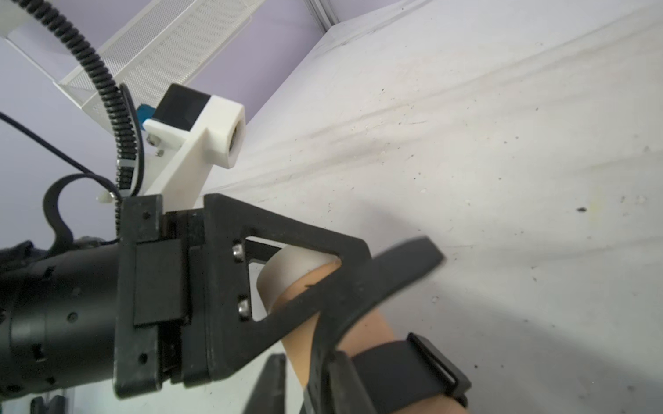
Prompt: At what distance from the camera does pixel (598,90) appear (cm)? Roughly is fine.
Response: 21 centimeters

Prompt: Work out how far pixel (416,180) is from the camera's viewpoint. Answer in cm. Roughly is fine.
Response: 25 centimeters

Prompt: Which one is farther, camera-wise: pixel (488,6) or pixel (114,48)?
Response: pixel (114,48)

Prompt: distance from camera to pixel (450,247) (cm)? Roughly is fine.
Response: 20 centimeters

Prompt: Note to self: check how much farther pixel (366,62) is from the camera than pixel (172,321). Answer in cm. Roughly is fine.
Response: 34 centimeters

